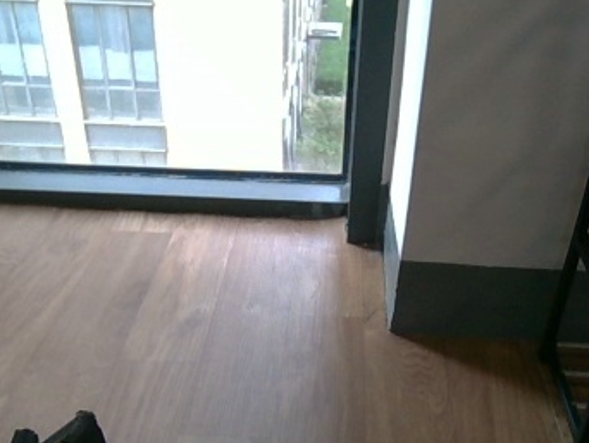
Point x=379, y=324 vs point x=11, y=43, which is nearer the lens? Point x=379, y=324 is nearer the lens.
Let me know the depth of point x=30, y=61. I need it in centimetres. Around 132.7 cm.
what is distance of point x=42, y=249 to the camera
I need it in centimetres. 116.5 cm.
